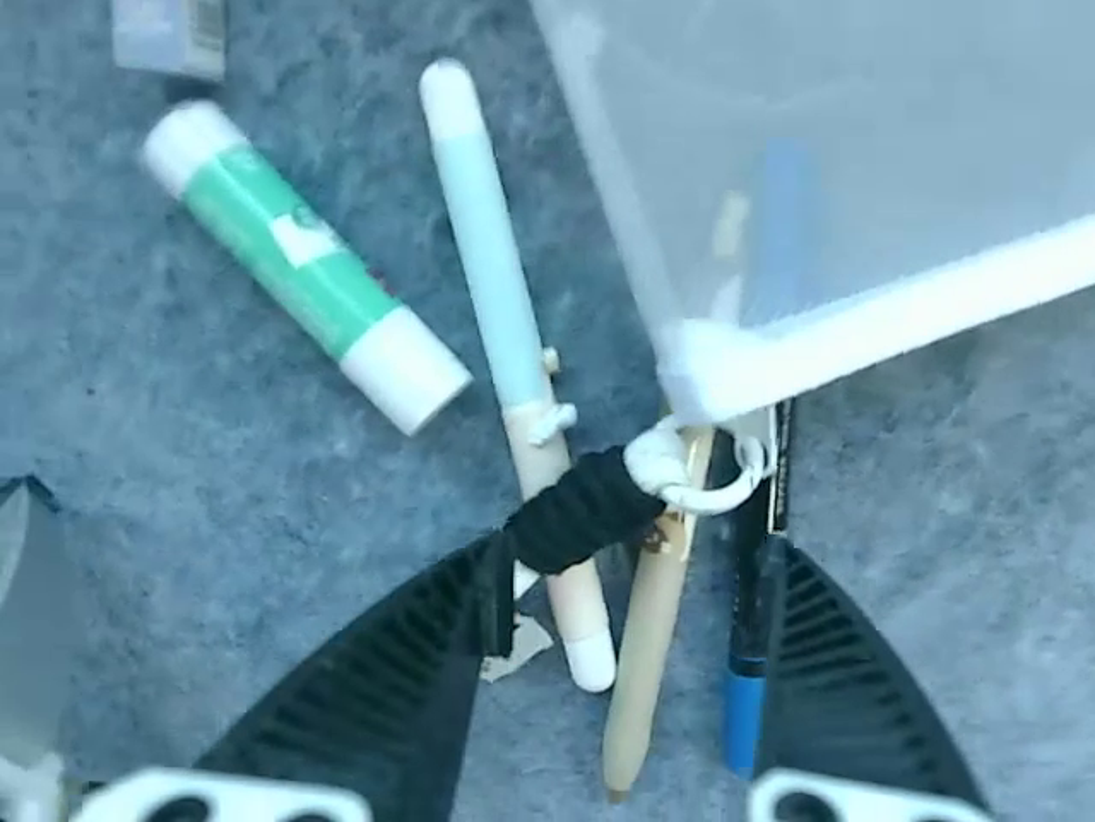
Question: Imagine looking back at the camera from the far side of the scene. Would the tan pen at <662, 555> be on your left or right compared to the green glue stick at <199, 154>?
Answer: Left

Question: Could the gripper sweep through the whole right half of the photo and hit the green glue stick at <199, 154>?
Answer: No

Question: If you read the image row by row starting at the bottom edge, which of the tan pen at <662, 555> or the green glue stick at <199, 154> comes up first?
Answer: The tan pen

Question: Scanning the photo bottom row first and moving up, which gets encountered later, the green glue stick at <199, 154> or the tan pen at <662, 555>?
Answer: The green glue stick

